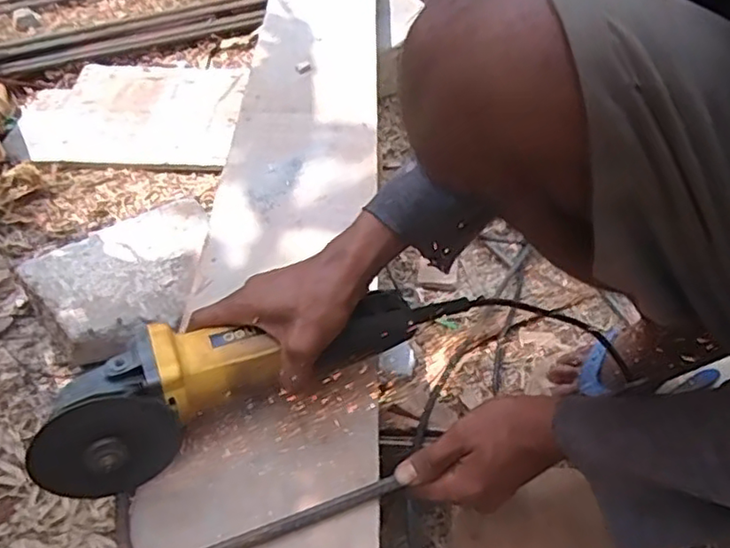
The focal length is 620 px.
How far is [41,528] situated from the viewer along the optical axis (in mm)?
564

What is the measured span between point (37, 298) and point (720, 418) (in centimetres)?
66.4

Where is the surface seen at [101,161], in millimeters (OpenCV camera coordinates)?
(-415, -176, 976)

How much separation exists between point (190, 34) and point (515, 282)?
2.845 ft

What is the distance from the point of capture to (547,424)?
17.39 inches

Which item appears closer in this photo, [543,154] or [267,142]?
[543,154]

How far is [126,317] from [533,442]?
1.458 feet

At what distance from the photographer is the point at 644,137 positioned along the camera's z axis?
259 millimetres

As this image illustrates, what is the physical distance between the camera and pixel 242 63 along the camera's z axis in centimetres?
119.6

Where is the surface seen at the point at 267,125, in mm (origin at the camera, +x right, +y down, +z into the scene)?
(-123, -187, 782)

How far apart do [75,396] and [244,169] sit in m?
0.365

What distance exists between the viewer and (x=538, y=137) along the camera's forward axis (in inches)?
9.77

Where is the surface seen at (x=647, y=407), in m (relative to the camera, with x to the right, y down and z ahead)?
(0.180, 0.085, 0.398)

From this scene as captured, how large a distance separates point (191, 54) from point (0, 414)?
815 millimetres

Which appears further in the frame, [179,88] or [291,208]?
[179,88]

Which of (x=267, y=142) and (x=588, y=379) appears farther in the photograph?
(x=267, y=142)

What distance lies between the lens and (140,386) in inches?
16.98

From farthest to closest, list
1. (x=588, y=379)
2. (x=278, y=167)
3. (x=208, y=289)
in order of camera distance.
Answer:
1. (x=278, y=167)
2. (x=588, y=379)
3. (x=208, y=289)

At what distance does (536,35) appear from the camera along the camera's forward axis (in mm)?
233

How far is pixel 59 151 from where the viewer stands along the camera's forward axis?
0.984 meters

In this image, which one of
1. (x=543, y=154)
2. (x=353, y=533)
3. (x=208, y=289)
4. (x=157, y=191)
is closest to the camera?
(x=543, y=154)

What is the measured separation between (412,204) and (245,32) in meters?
0.955

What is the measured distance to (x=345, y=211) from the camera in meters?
0.684
